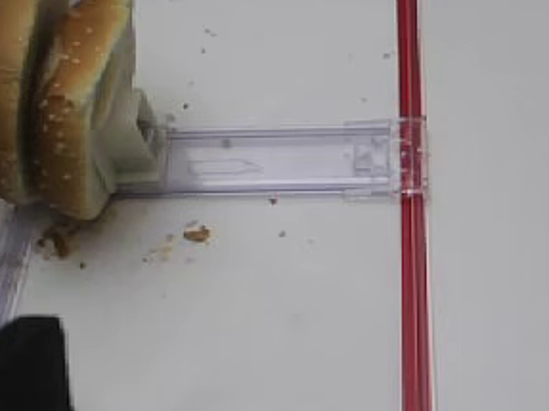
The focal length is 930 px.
**camera to the point at column 429, row 43 distance pls
I need it in inches.**
Depth: 16.2in.

**What's the camera depth reading for the point at column 8, row 278 (inches)?**
I'd say 14.7in.

**What's the camera's distance to the point at column 129, row 199 (inches)?**
Maybe 15.1in.

**How far off is the point at column 527, row 6 from whoever took this picture (inches)?**
Roughly 16.5in.

